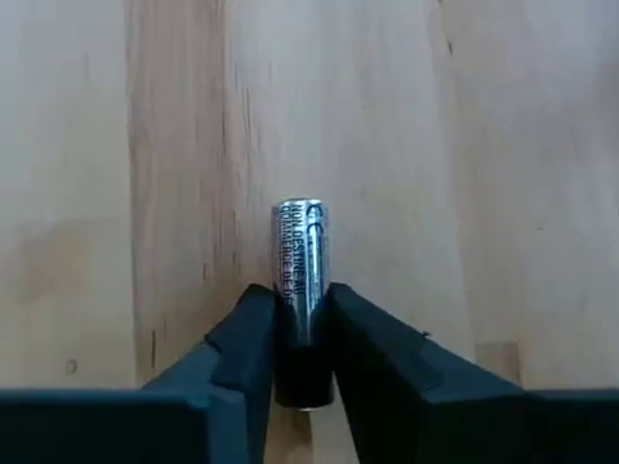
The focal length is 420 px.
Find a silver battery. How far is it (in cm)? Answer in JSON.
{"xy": [302, 217], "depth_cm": 9.3}
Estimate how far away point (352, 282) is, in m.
0.114
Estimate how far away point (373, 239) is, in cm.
11.5
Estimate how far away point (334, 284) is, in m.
0.104
